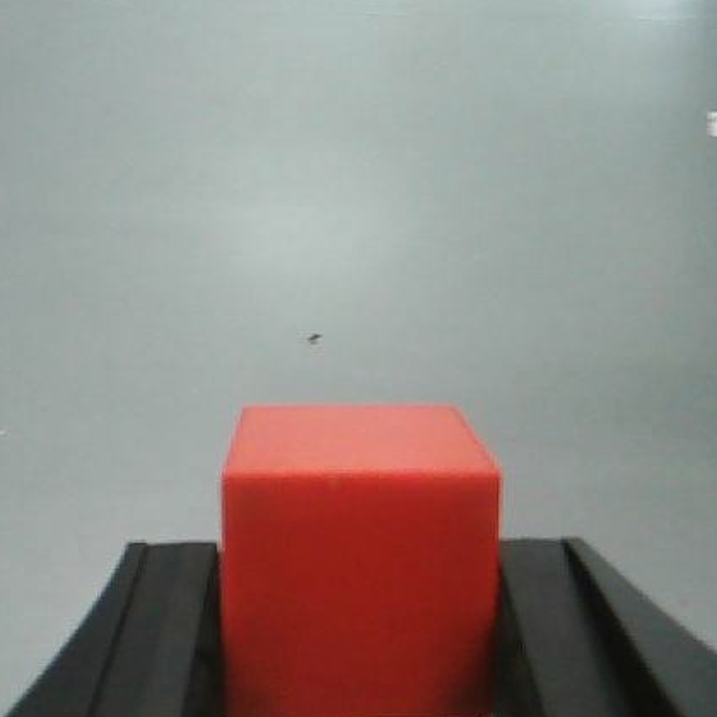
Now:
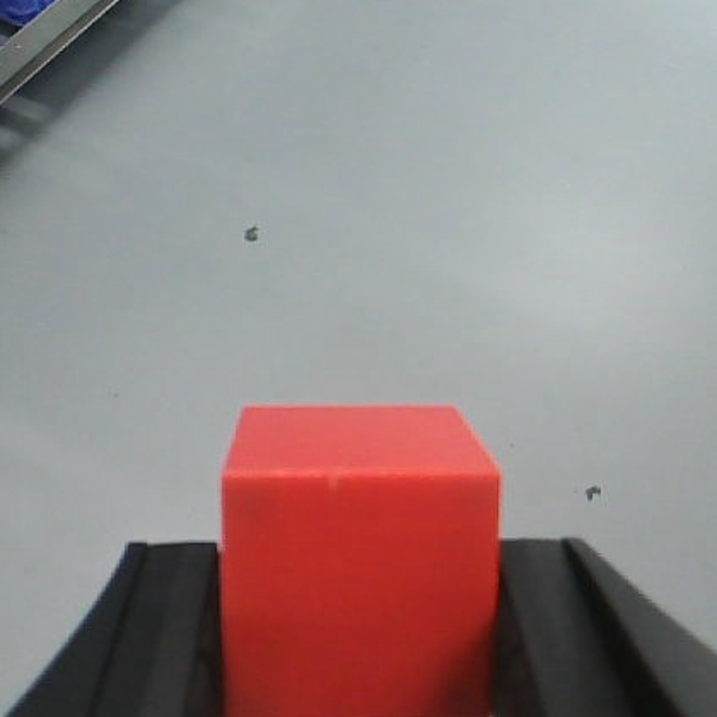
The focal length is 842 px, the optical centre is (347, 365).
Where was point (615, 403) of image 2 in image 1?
[572, 290]
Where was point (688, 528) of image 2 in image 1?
[656, 383]
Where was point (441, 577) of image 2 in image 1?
moved
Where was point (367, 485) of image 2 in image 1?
moved
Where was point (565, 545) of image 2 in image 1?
on the gripper
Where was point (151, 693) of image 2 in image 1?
on the gripper
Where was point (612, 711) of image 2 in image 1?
on the gripper
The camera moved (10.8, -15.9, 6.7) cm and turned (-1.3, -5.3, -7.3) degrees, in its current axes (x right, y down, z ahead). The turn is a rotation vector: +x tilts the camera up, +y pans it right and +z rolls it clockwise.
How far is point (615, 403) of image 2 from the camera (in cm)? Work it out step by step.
Match in image 1: (572, 290)
Lens distortion: small
With the camera's turn undone = (572, 290) rotated by (1.3, 5.3, 7.3) degrees = (667, 303)
Parallax in y = 303 - 403 = -100 px
Pixels from centre = 303 - 365 = -62 px
Depth = (focal length * move down - pixels from centre * move ahead) / parallax = (842 * (-15.9) - (-62) * 6.7) / (-100) = (-13387.8 - (-415.4)) / (-100) = -12972.4 / (-100) = 129.7 cm
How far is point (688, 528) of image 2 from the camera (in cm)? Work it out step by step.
Match in image 1: (656, 383)
Lens distortion: small
With the camera's turn undone = (656, 383) rotated by (1.3, 5.3, 7.3) degrees = (743, 410)
Parallax in y = 410 - 528 = -118 px
Pixels from centre = 410 - 365 = 45 px
Depth = (focal length * move down - pixels from centre * move ahead) / parallax = (842 * (-15.9) - 45 * 6.7) / (-118) = (-13387.8 - 301.5) / (-118) = -13689.3 / (-118) = 116.0 cm
